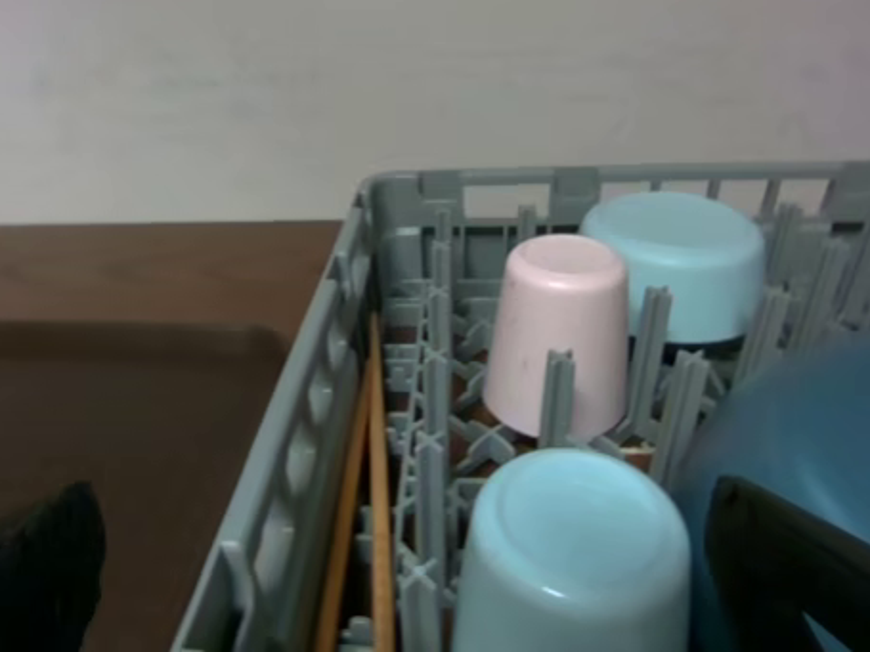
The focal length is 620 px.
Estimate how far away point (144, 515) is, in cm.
31.2
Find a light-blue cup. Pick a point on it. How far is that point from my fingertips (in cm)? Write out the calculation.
Where the fingertips would meet: at (388, 532), depth: about 9.5 cm
Light-blue cup: at (578, 549), depth: about 15.7 cm
Forward = object depth - fingertip depth = 15.7 - 9.5 = 6.2 cm
Right of the fingertips: about 4.8 cm
Down from the fingertips: about 2.7 cm
Total distance = sqrt(forward^2 + right^2 + down^2) = sqrt(6.2^2 + 4.8^2 + 2.7^2) = 8.3 cm
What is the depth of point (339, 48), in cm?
55.0
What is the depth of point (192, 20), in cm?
55.4
